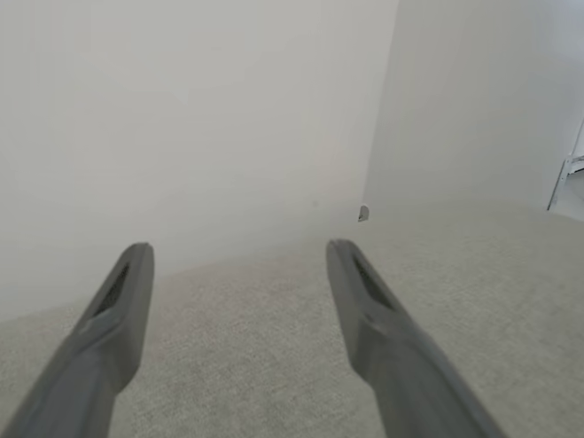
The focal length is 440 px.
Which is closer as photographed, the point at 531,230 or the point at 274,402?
the point at 274,402

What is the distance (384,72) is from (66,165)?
0.453m

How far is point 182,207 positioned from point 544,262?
1.153ft

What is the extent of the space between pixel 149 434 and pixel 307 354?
0.307 feet

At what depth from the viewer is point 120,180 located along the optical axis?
42.8cm

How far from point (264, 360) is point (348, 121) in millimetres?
447

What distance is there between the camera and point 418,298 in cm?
31.6

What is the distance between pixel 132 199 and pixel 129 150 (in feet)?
0.178

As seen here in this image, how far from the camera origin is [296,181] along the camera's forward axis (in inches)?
23.52

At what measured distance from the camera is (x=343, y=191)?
0.672 m

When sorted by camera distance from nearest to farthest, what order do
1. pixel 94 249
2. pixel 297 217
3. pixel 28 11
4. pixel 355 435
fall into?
pixel 355 435 → pixel 28 11 → pixel 94 249 → pixel 297 217

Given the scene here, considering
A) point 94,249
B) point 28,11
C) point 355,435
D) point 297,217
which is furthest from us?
point 297,217

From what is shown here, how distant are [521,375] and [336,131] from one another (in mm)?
420

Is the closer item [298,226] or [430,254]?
[430,254]

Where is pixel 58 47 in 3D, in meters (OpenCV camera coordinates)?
(-0.197, -0.146, 0.341)

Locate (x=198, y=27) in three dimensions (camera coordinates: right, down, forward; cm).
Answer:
(-9.3, -19.2, 41.8)

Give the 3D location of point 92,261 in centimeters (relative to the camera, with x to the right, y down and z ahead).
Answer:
(-20.7, 4.3, 44.1)

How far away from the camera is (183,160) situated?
18.50 inches

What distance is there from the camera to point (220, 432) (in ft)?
0.652

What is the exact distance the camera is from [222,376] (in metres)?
0.231

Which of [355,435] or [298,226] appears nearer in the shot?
[355,435]

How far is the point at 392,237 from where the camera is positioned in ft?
1.356

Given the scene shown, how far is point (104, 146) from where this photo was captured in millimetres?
404
